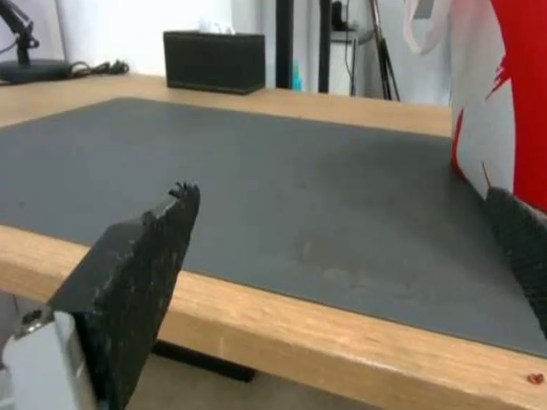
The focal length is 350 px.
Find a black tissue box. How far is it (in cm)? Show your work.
Location: (209, 62)
Opposite edges: (165, 59), (264, 65)
Size in the image = √((264 - 165)² + (65 - 59)²) = 99 px
Physical size ≈ 22.8 cm
Distance from the camera = focal length · physical size / size in the image = 350 · 22.8 / 99 = 80.6 cm
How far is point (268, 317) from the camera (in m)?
0.241
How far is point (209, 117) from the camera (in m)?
0.607
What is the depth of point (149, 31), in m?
0.935
